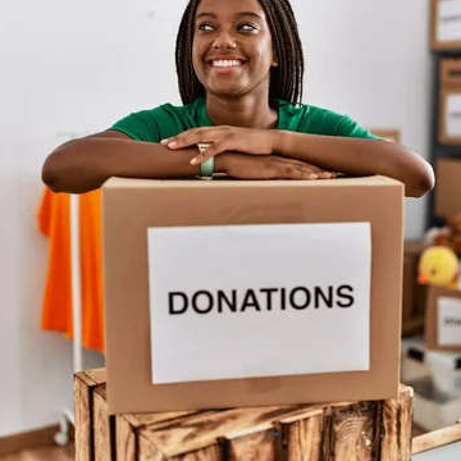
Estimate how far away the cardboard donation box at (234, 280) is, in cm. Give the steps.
Edge pixels: (103, 293), (401, 293)
True span ≈ 35.2 cm
Apparent span = 401 - 103 = 298 px
Focal length ≈ 710 px
Depth = focal length * true span / apparent span = 710 * 35.2 / 298 = 83.9 cm
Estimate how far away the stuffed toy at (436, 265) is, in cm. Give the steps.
Edge pixels: (418, 265), (459, 265)
True span ≈ 18.5 cm
Apparent span = 459 - 418 = 41 px
Depth = focal length * true span / apparent span = 710 * 18.5 / 41 = 320.4 cm
